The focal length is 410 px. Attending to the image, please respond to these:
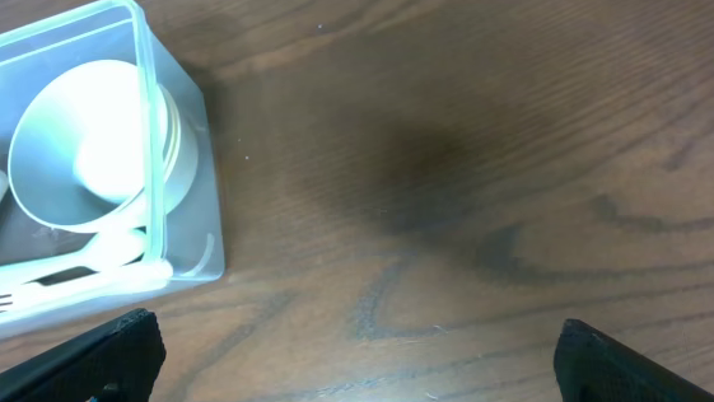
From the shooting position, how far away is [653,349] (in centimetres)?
24.0

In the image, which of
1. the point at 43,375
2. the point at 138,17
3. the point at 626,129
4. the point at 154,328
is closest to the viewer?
the point at 43,375

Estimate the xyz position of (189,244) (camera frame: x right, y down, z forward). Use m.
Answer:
(-0.106, 0.028, 0.259)

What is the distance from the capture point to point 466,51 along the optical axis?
311mm

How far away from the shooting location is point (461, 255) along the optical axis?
27.3 cm

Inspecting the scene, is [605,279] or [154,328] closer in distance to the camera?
[154,328]

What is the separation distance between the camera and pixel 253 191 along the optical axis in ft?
1.026

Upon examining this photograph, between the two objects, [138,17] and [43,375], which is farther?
[138,17]

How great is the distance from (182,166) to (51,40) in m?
0.116

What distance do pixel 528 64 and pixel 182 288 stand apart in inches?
11.84

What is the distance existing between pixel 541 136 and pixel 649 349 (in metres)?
0.144

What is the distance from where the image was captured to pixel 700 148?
26.3 centimetres

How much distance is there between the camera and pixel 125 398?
84 millimetres

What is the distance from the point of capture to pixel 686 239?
25.1 cm

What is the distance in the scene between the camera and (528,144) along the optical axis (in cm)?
28.4

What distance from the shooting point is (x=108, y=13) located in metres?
0.252

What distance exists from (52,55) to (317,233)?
0.215 m

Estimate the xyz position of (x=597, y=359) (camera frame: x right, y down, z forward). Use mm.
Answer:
(46, 31, 80)

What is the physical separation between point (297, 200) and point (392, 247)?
78 mm

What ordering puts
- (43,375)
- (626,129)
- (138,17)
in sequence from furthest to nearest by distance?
(626,129)
(138,17)
(43,375)

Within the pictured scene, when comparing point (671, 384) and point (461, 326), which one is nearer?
point (671, 384)

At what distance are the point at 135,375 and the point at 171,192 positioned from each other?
0.591 feet

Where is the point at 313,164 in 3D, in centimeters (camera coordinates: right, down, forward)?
(-3.2, -2.7, 30.9)
